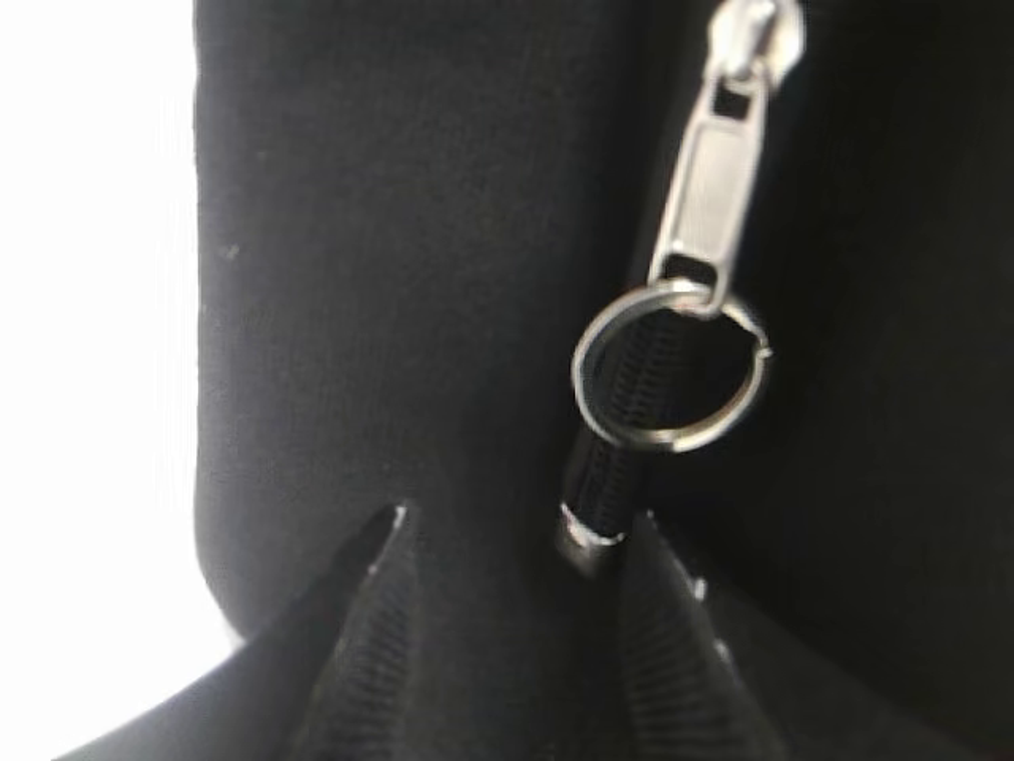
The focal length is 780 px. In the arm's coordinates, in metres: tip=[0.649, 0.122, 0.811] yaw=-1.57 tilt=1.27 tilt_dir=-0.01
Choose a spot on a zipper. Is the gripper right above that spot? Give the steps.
Zipper: at (674, 343)
Spot straight below the gripper: (523, 603)
Error right in the image ≈ 0.018 m
Error up in the image ≈ 0.009 m
Image right, in the arm's axes = (cos(yaw), sin(yaw)) = (cos(-1.57), sin(-1.57)) = (0.001, -1.000)
Image up, in the arm's axes = (-sin(yaw), cos(yaw)) = (1.000, 0.001)
Move = error right × image right + error up × image up = 0.018 × (0.001, -1.000) + 0.009 × (1.000, 0.001) = (0.009, -0.018) m
Goal = tip + move = (0.649, 0.122) + (0.009, -0.018) = (0.658, 0.104) m
Distance to move = √(0.009² + (-0.018)²) = 0.02012 m
Lined up (within 0.02 m)? 0.02012 ≥ 0.02, so no
